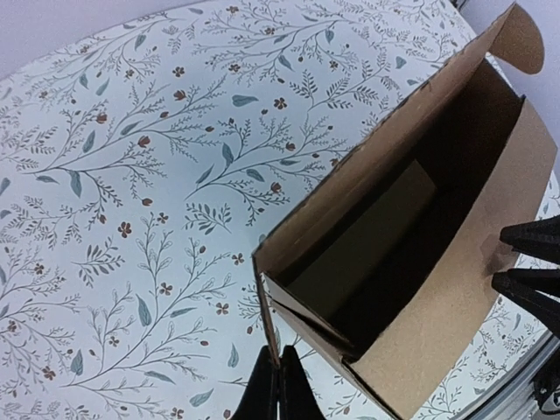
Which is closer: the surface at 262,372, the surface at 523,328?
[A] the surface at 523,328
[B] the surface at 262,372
B
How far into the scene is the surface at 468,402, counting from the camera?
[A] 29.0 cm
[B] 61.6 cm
A
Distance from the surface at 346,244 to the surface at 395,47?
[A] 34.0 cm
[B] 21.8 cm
A
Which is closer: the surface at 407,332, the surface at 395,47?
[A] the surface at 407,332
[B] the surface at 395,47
A
